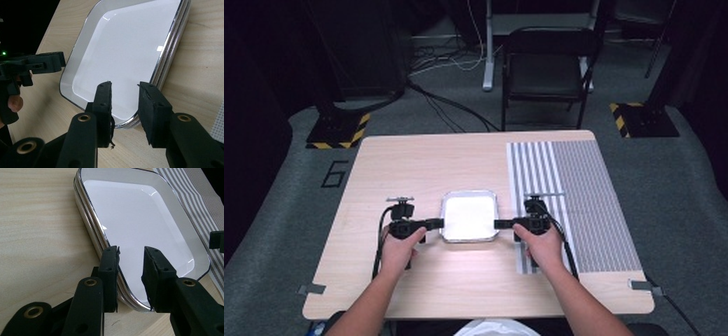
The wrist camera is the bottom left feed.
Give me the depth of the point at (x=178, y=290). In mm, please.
around 66 mm

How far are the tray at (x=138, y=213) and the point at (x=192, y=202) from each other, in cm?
around 20.1 cm

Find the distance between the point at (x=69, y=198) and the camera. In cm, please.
around 15.5 cm

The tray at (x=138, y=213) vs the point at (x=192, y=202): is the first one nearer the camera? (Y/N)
Y

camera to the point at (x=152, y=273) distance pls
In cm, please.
around 8.3 cm

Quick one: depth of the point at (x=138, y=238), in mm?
around 179 mm

